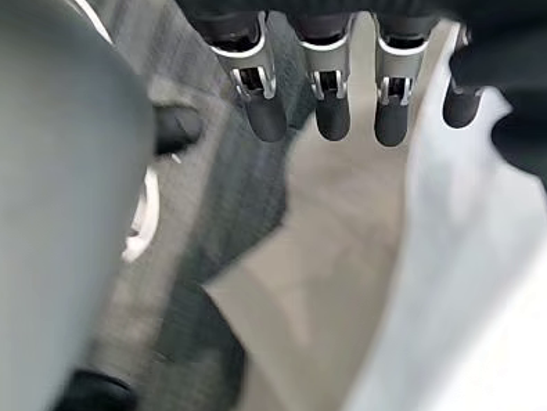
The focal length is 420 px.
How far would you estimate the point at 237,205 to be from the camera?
70.9 cm

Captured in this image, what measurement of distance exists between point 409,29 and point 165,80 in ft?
1.974

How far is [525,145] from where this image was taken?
0.055 m

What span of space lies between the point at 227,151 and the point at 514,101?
0.651 metres

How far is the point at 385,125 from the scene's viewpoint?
16.6 cm

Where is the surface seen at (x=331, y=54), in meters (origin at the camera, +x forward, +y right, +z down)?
(0.133, 0.019, -0.049)

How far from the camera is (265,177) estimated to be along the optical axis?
71.6cm

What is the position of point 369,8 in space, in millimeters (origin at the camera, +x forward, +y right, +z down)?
(80, 19, -39)

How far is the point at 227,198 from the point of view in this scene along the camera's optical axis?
703 mm

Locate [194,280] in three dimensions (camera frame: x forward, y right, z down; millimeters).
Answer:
(707, -121, 117)

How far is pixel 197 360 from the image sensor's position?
722 millimetres

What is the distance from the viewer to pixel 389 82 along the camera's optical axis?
14.4 cm

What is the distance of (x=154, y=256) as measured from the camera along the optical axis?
68.9 cm

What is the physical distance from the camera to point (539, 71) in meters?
0.048

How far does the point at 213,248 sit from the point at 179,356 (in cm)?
17.6

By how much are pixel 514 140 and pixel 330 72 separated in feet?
0.311
